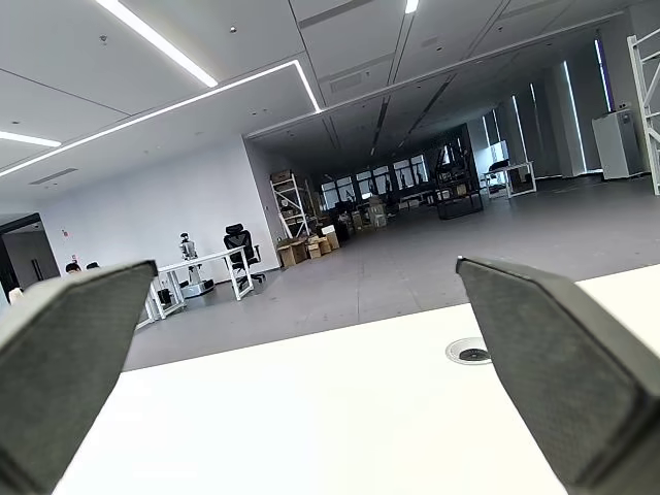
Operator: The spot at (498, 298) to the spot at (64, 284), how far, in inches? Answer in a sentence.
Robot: A straight line from the spot at (498, 298) to the spot at (64, 284) would be 3.9 inches long.
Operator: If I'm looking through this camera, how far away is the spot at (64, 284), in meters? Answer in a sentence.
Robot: In this image, the depth of the spot at (64, 284) is roughly 0.067 meters.
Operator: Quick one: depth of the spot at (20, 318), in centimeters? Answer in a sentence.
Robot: Along the camera's viewing axis, the spot at (20, 318) is 5.9 centimeters out.
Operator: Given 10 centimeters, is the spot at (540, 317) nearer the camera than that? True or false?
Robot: True
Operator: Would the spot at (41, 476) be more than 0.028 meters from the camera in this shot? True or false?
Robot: True
